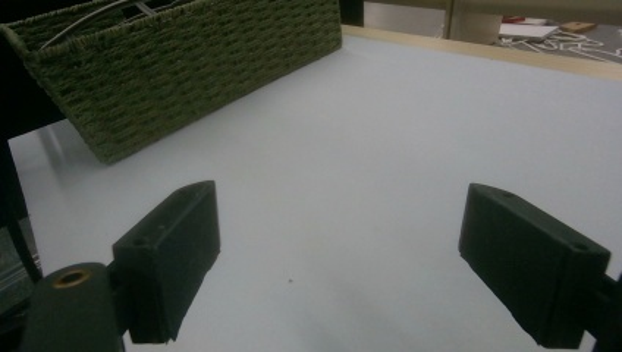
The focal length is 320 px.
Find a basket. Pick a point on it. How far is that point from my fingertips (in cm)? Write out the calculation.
Where the fingertips would meet: pixel (335, 194), depth ≈ 11.2 cm
Basket: pixel (143, 74), depth ≈ 33.1 cm
Ahead = object depth − fingertip depth = 33.1 − 11.2 = 21.9 cm
Right of the fingertips ≈ -18.4 cm
Down from the fingertips ≈ -11.3 cm
Straight-line distance = √(ahead² + right² + down²) = √(21.9² + (-18.4)² + (-11.3)²) = 30.8 cm
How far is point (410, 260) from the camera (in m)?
0.206
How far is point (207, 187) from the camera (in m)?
0.092
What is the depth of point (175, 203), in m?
0.082
